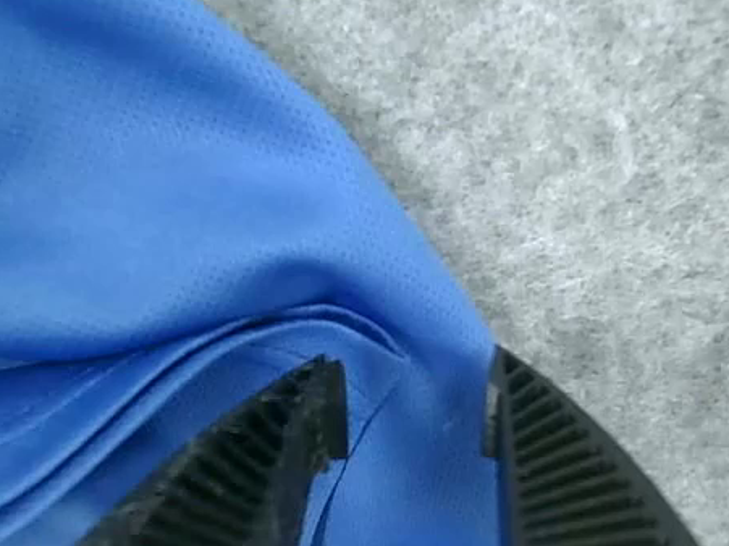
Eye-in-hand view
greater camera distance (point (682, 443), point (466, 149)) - Point (682, 443).
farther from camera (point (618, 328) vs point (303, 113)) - Point (618, 328).
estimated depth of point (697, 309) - 15 cm.
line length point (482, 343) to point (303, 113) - 5 cm.
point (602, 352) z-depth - 16 cm.
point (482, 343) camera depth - 14 cm.
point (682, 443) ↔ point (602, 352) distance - 3 cm.
